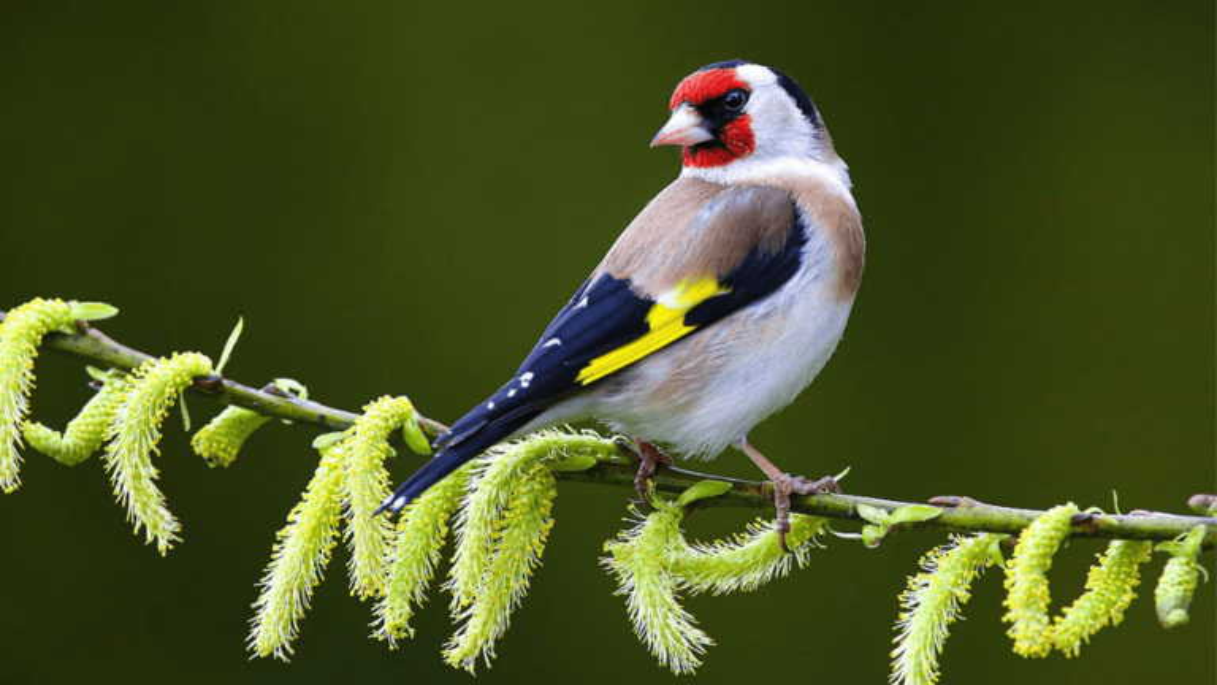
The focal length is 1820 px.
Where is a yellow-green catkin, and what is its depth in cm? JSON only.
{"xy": [298, 562], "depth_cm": 31.4}
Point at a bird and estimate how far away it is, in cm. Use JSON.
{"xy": [699, 294], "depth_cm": 38.8}
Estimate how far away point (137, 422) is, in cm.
32.1
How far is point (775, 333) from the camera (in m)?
0.393
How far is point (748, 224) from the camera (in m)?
0.403
